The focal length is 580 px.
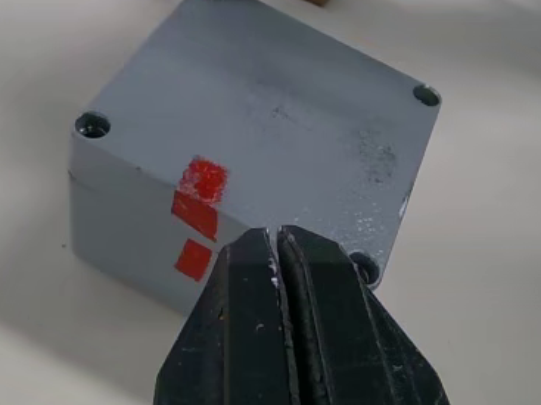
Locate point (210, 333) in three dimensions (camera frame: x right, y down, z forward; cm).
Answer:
(-0.7, 1.6, 6.9)

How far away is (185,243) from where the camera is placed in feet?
0.410

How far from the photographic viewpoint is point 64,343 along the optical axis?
0.136 meters

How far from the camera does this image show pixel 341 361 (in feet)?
0.205

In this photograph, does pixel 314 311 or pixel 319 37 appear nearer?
pixel 314 311

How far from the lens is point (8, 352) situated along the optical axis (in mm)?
131

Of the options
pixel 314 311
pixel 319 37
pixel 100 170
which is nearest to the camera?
pixel 314 311

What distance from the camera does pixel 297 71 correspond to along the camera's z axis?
14.9 cm

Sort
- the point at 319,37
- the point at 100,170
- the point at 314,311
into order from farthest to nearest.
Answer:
the point at 319,37
the point at 100,170
the point at 314,311

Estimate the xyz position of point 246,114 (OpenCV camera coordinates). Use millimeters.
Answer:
(-6, -21, 135)

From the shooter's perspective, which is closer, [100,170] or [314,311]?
[314,311]

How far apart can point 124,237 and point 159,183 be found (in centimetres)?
2.5

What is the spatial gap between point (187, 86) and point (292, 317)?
76 millimetres

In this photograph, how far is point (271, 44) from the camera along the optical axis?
14.8 cm

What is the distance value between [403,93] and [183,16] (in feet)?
0.193

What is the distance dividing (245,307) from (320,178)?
0.067 meters

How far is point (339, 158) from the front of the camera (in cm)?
13.8

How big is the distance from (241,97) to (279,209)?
0.032 metres

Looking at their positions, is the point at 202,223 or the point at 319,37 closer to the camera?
the point at 202,223

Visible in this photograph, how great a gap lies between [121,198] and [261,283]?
5.6 centimetres

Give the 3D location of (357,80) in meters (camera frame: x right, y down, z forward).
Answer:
(0.022, -0.032, 0.152)

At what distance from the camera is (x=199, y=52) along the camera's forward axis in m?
0.139

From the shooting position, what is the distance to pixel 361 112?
147mm
